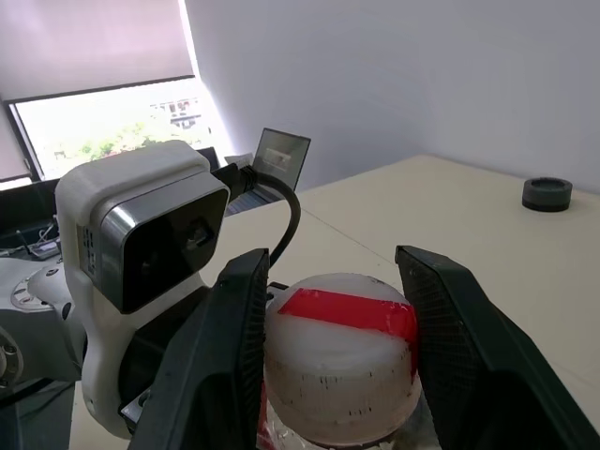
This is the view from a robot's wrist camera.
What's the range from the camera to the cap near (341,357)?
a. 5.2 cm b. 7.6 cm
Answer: b.
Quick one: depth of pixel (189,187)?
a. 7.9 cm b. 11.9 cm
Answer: b.
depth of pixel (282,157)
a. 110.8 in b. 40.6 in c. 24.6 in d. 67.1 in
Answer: b.
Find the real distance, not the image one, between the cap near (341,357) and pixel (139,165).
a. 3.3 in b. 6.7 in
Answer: a.
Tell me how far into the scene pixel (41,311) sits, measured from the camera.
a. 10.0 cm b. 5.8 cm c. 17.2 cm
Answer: c.
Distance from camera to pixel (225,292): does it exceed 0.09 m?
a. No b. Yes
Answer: a.
